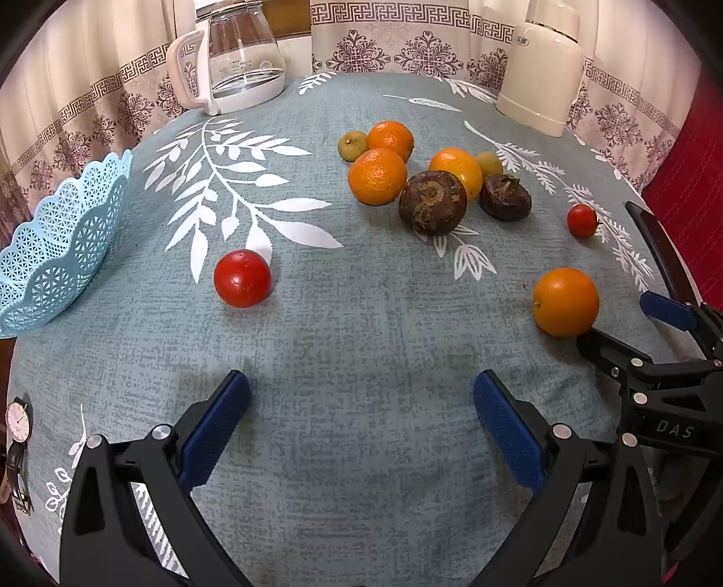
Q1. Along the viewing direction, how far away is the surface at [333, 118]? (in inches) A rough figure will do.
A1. 10

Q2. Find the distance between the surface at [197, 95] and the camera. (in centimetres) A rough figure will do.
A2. 29

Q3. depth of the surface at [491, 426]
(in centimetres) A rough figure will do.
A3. 9

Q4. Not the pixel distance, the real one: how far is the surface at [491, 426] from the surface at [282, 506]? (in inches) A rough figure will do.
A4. 3

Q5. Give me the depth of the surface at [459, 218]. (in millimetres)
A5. 151

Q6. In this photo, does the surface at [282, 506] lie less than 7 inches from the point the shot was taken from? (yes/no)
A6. Yes

